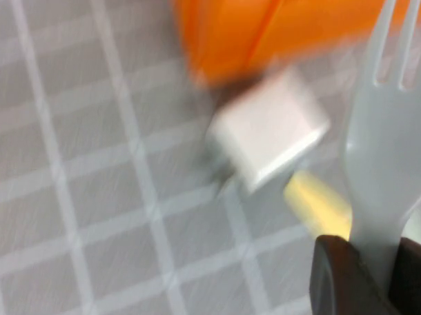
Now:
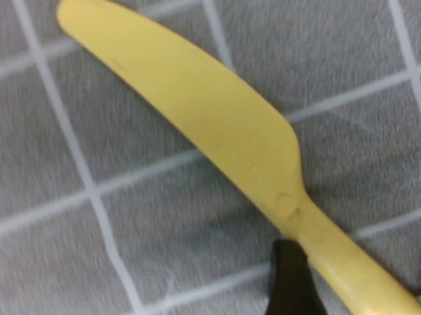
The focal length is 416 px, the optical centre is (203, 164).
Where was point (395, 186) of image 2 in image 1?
out of view
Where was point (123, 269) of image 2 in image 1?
out of view
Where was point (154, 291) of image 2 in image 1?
out of view
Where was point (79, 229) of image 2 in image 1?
out of view
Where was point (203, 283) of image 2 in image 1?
out of view
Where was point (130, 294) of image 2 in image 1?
out of view
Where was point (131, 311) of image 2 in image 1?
out of view
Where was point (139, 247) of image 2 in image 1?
out of view
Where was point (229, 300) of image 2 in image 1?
out of view
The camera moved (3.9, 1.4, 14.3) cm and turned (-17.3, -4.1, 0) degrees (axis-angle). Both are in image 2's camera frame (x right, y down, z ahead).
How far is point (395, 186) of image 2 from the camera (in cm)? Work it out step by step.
In image 1: out of view, so can't triangulate
Estimated depth ≈ 12.6 cm
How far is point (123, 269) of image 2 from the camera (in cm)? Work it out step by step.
In image 1: out of view, so can't triangulate
Estimated depth ≈ 12.7 cm
